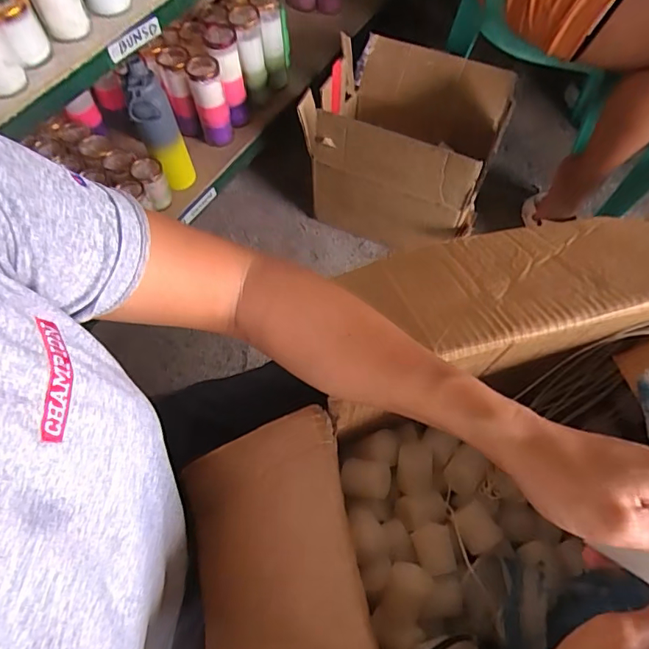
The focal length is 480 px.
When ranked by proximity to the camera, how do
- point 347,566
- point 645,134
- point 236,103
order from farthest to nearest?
point 236,103 > point 645,134 > point 347,566

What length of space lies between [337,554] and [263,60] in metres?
1.221

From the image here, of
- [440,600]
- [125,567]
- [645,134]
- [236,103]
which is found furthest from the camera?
[236,103]

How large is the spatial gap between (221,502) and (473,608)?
0.265 metres

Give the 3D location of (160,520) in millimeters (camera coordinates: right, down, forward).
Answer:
(-106, 127, 312)

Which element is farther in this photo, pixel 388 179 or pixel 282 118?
pixel 282 118

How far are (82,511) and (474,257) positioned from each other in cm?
38.1

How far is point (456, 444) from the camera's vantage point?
521 mm

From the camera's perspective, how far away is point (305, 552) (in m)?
0.333

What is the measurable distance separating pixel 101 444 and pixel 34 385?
0.161 feet

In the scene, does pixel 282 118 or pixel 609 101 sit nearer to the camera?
pixel 609 101

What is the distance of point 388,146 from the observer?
1.009 meters

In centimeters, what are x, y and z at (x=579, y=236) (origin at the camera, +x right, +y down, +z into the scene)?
(25.5, -8.8, 48.4)

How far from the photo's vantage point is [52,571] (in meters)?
0.229

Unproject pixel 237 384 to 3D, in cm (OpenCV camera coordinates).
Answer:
(-9.7, 6.7, 53.8)

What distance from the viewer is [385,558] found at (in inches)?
18.02

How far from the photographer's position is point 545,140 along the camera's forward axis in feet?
5.007

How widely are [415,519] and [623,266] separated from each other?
0.315 m

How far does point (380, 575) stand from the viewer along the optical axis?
449mm

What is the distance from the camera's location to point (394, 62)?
1.224m

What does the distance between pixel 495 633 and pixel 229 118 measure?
115.6 centimetres

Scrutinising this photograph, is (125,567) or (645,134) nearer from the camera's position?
(125,567)

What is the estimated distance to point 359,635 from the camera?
0.299m
